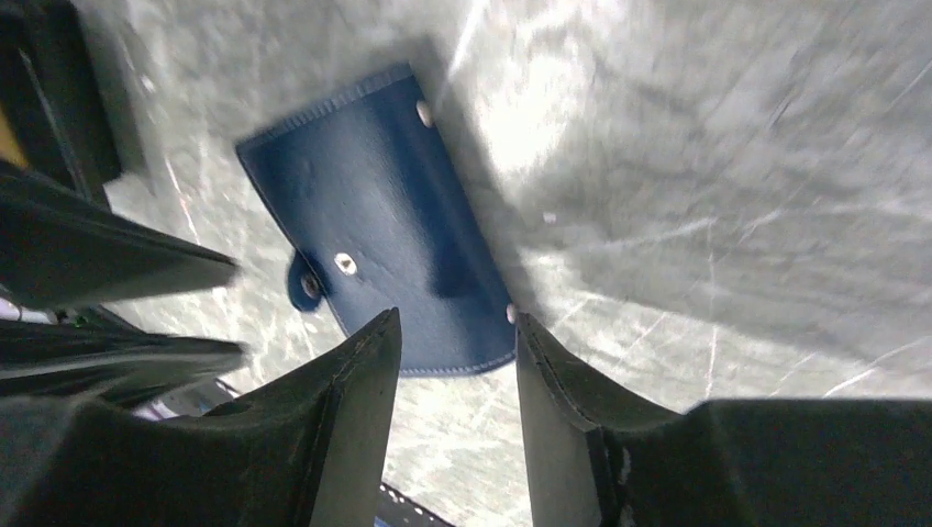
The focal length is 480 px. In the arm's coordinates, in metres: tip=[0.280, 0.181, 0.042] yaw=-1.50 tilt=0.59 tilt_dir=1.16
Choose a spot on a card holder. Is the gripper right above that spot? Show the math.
Card holder: at (347, 165)
Going straight down, the gripper lands at: (492, 282)
Offset right in the image ≈ -0.046 m
Offset up in the image ≈ 0.038 m
Image right, in the arm's axes = (cos(yaw), sin(yaw)) = (cos(-1.50), sin(-1.50)) = (0.071, -0.997)
Image up, in the arm's axes = (-sin(yaw), cos(yaw)) = (0.997, 0.071)
Move = offset right · image right + offset up · image up = -0.046 · (0.071, -0.997) + 0.038 · (0.997, 0.071) = (0.035, 0.049) m
New position = tip + move = (0.280, 0.181) + (0.035, 0.049) = (0.315, 0.230) m
Distance to move = √(0.035² + 0.049²) = 0.060 m
Lined up (within 0.02 m)? 0.060 ≥ 0.02, so no
